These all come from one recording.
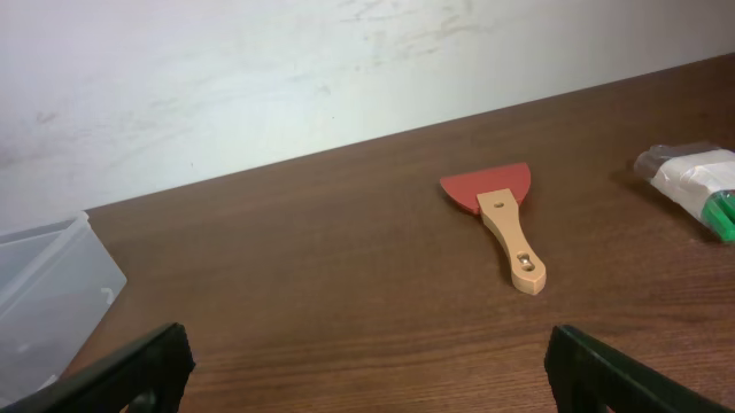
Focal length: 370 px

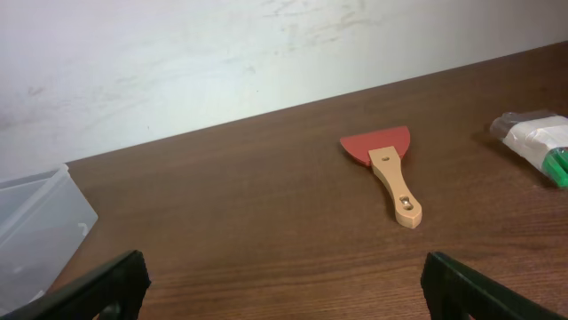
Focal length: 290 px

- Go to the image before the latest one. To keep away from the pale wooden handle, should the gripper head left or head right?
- left
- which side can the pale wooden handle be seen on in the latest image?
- right
